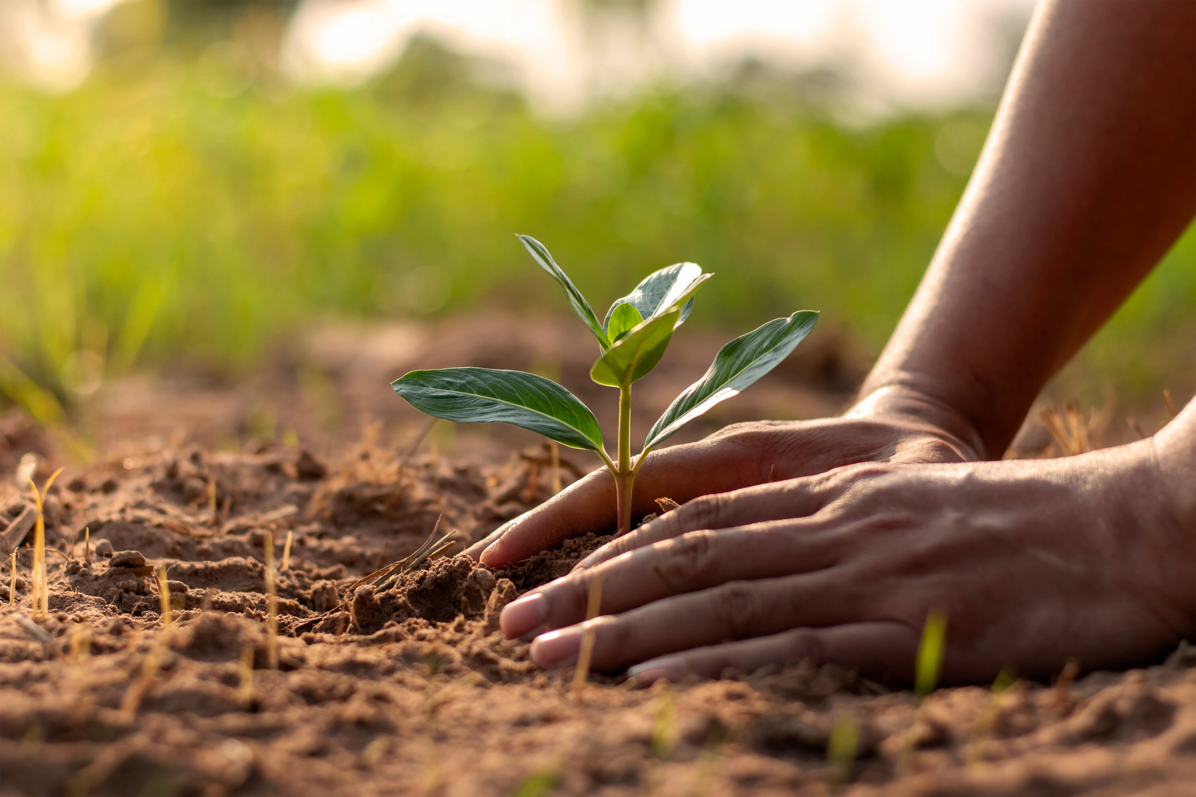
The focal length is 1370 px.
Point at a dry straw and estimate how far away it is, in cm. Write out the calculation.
Position in the image: (41, 550)
Endpoints: (41, 617), (54, 471)
Size in the image = sqrt((54 - 41)**2 + (617 - 471)**2) = 147 px
Actual size ~ 4.0 cm
Distance = focal length * actual size / size in the image = 1370 * 4.0 / 147 = 37.3 cm
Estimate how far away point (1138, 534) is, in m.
0.34
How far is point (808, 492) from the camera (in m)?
0.37
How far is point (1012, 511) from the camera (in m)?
0.35
